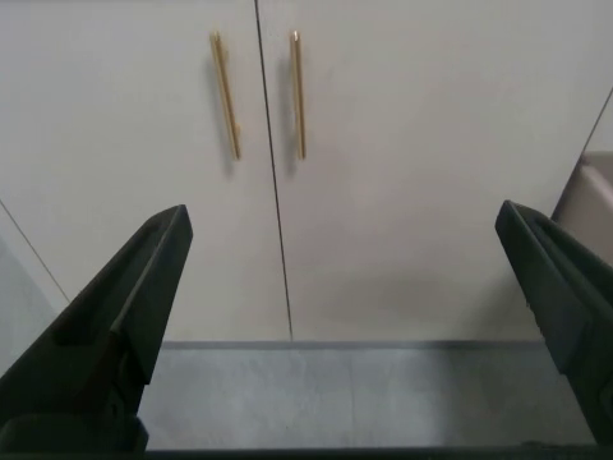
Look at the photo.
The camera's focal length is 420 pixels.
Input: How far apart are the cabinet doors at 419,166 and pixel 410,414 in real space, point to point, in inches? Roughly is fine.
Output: 20 in.
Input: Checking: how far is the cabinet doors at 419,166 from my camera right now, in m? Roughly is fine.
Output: 0.54 m.
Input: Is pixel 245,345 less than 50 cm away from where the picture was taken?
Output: No.
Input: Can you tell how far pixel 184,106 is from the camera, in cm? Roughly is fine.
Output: 48 cm.
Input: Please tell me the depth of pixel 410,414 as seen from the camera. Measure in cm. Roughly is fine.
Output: 80 cm.
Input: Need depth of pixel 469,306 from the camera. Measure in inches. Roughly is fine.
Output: 30 in.
